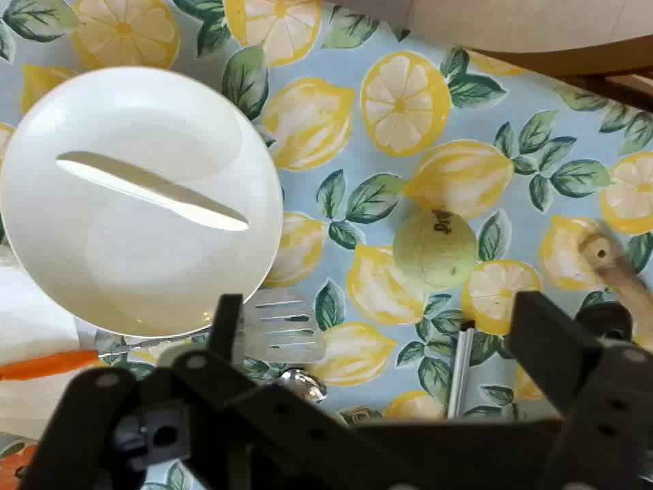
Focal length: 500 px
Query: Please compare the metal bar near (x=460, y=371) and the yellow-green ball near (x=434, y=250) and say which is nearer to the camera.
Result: the yellow-green ball
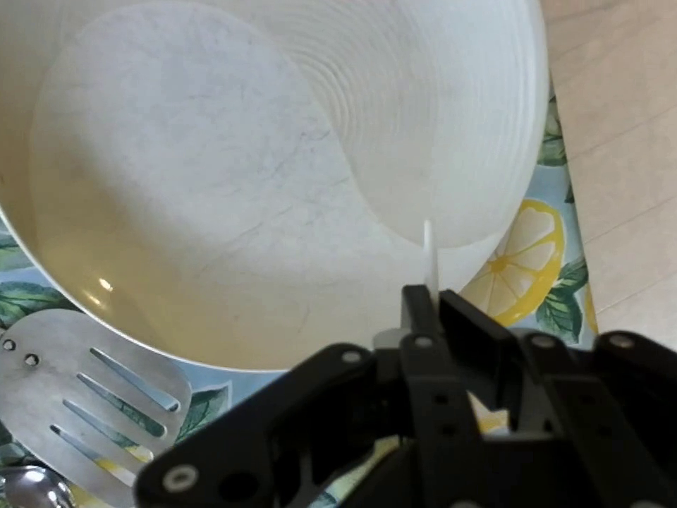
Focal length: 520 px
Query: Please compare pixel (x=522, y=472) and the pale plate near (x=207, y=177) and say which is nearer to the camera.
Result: pixel (x=522, y=472)
